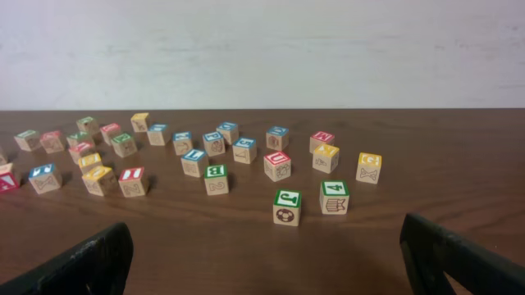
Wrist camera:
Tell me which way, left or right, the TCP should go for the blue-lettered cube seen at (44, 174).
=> Looks like left.
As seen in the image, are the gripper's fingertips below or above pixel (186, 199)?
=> The gripper's fingertips appear below pixel (186, 199) in the image.
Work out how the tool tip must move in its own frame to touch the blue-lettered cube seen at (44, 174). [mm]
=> You'd move 317 millimetres left, 127 millimetres down and 260 millimetres forward.
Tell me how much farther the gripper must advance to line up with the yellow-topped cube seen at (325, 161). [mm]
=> Close to 280 millimetres.
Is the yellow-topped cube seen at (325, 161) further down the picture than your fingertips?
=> No.
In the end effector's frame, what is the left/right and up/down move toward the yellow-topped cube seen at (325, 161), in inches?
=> In gripper coordinates, pointing the fingers straight at the yellow-topped cube seen at (325, 161) calls for a shift of 3.8 inches right and 4.4 inches down.
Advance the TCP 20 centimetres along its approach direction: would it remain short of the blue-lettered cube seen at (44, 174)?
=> Yes.
